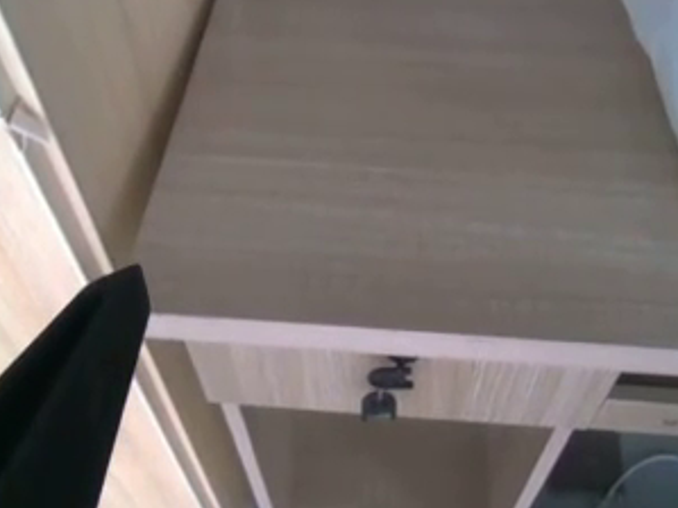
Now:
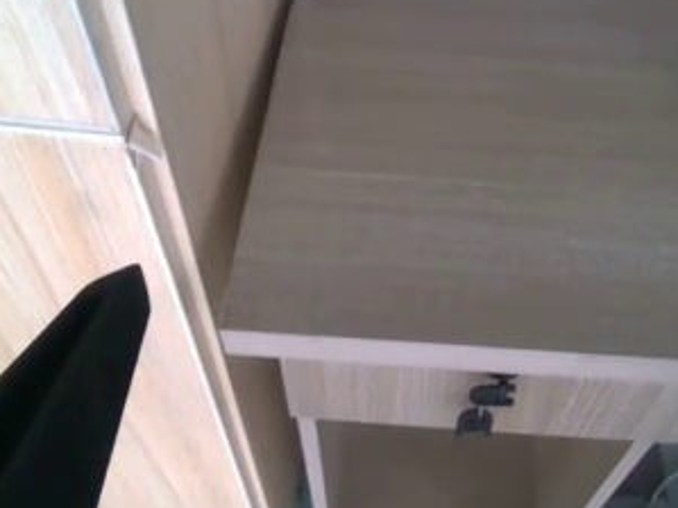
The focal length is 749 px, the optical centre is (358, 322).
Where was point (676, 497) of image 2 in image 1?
[634, 492]
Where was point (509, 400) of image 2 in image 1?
[408, 383]
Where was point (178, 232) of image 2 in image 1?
[79, 216]
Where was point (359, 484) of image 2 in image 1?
[311, 475]
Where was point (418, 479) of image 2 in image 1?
[370, 471]
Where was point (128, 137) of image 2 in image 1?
[9, 119]
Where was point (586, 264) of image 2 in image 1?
[482, 248]
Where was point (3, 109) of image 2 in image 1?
out of view
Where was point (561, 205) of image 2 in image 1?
[463, 191]
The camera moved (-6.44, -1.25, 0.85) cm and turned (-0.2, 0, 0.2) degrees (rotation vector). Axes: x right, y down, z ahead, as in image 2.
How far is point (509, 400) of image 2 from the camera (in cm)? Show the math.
Match in image 1: (408, 383)
Lens distortion: small
Without the rotation = (408, 383) rotated by (0.2, 0, -0.2) degrees = (408, 380)
Shift in x = 408 − 509 = -101 px
Pixels from centre = 408 − 358 = 50 px
Depth = (focal length × move right − pixels from centre × move ahead) ÷ shift = (749 × (-6.44) − 50 × 0.85) ÷ (-101) = (-4823.56 − 42.5) ÷ (-101) = -4866.06 ÷ (-101) = 48.2 cm
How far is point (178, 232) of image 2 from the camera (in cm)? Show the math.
Match in image 1: (79, 216)
Lens distortion: small
Without the rotation = (79, 216) rotated by (0.2, 0, -0.2) degrees = (78, 214)
Shift in x = 78 − 178 = -100 px
Pixels from centre = 78 − 358 = -280 px
Depth = (focal length × move right − pixels from centre × move ahead) ÷ shift = (749 × (-6.44) − (-280) × 0.85) ÷ (-100) = (-4823.56 − (-238)) ÷ (-100) = -4585.56 ÷ (-100) = 45.9 cm
